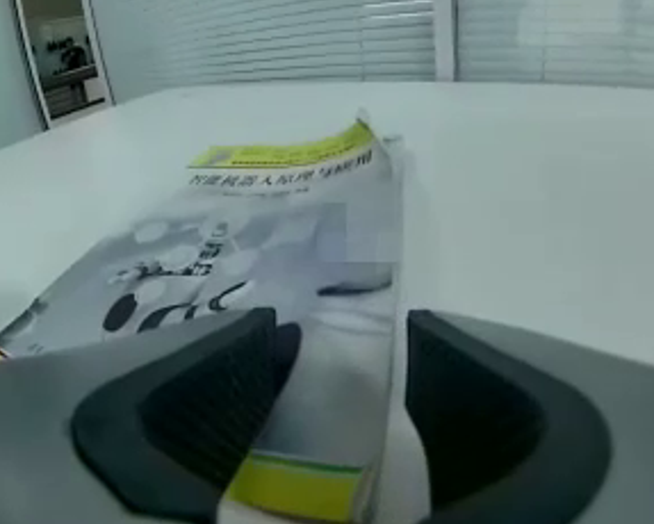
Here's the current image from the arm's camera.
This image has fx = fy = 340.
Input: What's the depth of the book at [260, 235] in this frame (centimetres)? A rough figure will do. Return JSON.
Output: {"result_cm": 19}
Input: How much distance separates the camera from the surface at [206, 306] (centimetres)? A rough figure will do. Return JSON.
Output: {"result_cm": 15}
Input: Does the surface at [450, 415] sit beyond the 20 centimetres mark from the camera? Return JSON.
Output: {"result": false}
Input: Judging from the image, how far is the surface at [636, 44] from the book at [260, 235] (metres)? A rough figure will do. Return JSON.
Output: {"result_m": 0.60}
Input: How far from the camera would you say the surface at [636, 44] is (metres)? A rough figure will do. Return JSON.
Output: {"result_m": 0.33}
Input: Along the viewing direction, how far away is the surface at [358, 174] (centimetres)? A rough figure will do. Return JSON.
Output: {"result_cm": 22}
